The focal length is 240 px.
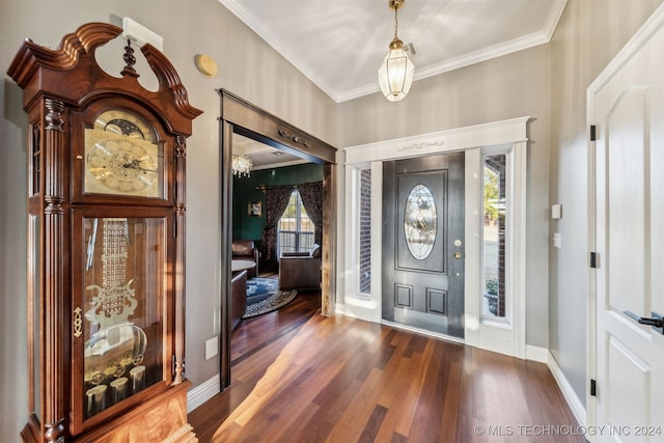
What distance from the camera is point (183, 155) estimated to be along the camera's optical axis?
4.32 ft

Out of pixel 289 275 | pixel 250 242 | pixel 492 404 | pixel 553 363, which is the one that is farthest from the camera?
pixel 250 242

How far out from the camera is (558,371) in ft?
6.57

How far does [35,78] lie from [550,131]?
3.47m

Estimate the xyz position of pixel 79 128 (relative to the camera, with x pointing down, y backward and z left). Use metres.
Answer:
(-0.37, -0.96, 1.00)

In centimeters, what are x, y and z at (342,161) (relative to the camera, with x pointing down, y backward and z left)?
(-87, -353, -16)

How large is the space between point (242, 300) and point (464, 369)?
2.61 metres

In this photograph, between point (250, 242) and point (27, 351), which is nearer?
point (27, 351)

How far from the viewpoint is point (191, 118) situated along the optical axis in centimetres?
134

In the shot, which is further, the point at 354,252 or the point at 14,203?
the point at 354,252

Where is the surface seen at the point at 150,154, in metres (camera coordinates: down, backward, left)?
(-0.34, -1.21, 0.90)

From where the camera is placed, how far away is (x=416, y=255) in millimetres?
2990

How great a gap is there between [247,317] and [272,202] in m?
4.01

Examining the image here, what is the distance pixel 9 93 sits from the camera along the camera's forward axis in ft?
3.59

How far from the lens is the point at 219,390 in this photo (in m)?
1.91

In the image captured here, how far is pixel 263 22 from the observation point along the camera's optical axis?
7.36ft

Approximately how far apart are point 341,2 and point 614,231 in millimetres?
2496

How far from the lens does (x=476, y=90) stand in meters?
2.68

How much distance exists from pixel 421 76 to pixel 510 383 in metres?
3.25

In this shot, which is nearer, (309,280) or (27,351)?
(27,351)

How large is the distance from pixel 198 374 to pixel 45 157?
5.37ft

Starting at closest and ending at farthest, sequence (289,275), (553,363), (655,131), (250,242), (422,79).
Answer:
(655,131) → (553,363) → (422,79) → (289,275) → (250,242)

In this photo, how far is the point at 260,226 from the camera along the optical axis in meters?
7.18
